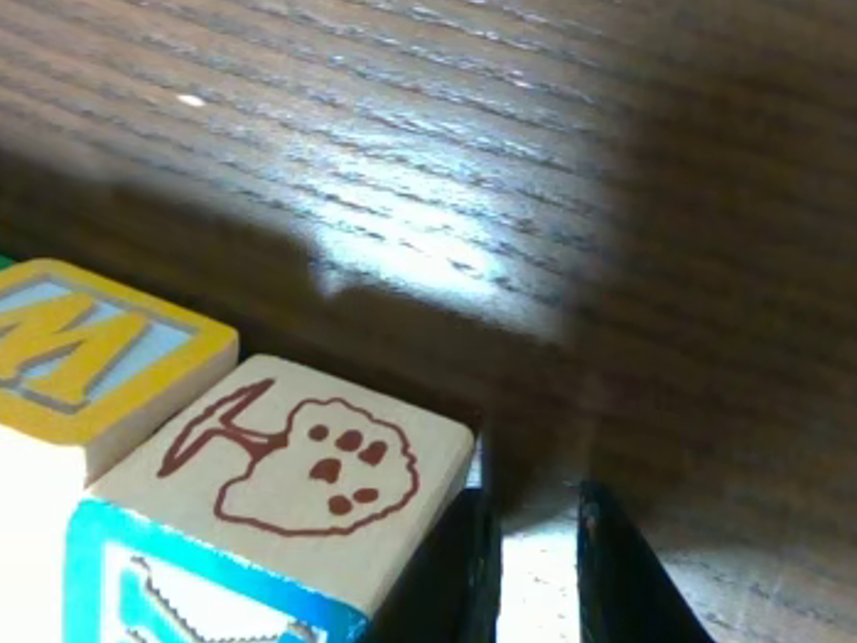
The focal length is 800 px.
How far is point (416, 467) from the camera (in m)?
0.09
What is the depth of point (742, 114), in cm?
8.1
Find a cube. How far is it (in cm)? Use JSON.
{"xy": [246, 531], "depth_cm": 7.6}
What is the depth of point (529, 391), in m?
0.09
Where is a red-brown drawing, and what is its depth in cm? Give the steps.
Position in the image: (330, 479)
Endpoints: (182, 431), (412, 496)
Apparent size = √((412 − 182)² + (496 − 431)²) = 239 px
Real size ≈ 2.6 cm
Distance from the camera = focal length × real size / apparent size = 800 × 2.6 / 239 = 8.7 cm
